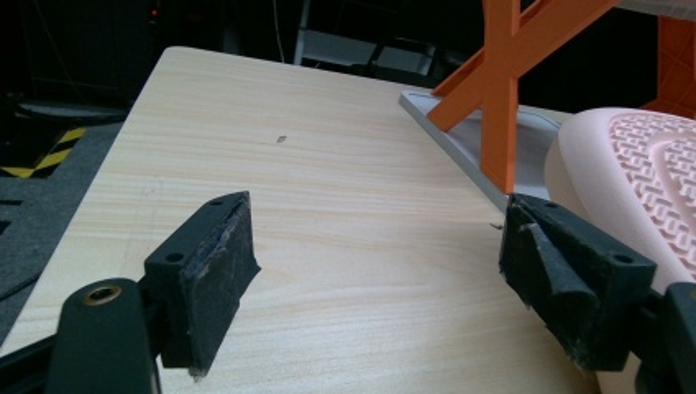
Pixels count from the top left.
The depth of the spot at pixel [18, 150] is 101 cm.
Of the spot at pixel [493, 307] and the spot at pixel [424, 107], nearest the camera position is the spot at pixel [493, 307].
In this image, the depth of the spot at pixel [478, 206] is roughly 28 cm.
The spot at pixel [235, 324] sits 15 cm from the camera.
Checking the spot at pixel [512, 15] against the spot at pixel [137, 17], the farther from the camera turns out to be the spot at pixel [137, 17].
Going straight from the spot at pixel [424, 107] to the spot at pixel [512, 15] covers 15 cm.
